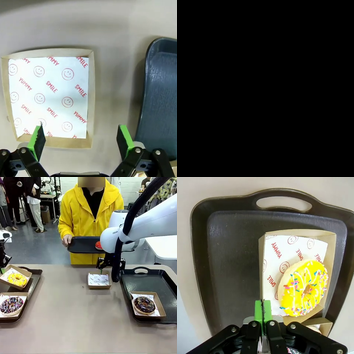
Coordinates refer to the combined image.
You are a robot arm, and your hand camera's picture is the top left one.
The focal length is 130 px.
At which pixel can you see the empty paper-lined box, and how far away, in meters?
[52, 97], 0.200 meters

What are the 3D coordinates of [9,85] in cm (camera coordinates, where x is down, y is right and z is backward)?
(-0.6, -12.7, -19.1)

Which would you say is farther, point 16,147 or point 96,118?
point 16,147

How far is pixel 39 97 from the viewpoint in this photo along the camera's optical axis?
0.20 meters

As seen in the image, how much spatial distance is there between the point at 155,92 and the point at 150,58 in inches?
2.09

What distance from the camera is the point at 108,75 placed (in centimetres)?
19.3

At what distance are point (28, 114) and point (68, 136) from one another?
0.08 meters

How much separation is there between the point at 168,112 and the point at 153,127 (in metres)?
0.04

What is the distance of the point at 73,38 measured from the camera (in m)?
0.18

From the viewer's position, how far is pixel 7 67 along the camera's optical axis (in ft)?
0.59

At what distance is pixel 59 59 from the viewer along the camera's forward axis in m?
0.18

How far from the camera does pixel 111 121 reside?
0.21 m

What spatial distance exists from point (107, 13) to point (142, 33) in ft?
0.19

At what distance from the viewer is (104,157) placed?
0.768 ft

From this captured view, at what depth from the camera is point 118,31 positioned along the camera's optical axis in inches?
6.91

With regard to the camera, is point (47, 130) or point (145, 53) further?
point (47, 130)

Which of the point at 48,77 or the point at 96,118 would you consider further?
the point at 96,118

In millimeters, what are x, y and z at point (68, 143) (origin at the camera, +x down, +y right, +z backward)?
(89, -32, -202)
